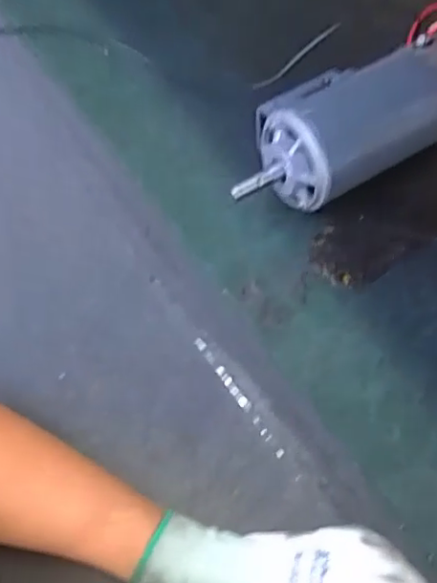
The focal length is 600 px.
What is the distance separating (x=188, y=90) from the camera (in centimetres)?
60.9

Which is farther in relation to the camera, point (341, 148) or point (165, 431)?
point (341, 148)

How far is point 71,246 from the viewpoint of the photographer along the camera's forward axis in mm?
512

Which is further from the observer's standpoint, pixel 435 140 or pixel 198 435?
pixel 435 140

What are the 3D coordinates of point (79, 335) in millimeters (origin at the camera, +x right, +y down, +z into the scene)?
(-109, 37, 466)

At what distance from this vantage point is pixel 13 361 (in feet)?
1.49

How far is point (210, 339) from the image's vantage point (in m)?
0.46

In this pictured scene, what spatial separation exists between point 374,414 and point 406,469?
46 millimetres

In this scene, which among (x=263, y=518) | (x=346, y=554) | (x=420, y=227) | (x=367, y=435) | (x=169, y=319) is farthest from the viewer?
(x=420, y=227)

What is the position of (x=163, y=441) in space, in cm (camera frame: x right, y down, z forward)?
(-4.0, 11.0, 42.4)

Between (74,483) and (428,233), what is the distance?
362mm

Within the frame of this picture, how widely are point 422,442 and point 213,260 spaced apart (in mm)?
217

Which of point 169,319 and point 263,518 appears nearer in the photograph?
point 263,518

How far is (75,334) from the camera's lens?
0.47 meters

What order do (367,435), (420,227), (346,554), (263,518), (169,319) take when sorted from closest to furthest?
(346,554), (263,518), (367,435), (169,319), (420,227)

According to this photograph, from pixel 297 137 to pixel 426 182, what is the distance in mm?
149

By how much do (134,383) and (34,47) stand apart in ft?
1.18

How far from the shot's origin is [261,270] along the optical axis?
19.54 inches

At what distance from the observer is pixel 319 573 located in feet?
1.05

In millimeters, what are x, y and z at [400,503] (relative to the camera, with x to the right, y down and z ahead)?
(127, 148, 397)

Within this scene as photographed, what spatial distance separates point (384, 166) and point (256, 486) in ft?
1.00

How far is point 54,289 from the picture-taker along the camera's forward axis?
1.602ft

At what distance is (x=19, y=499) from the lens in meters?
0.34
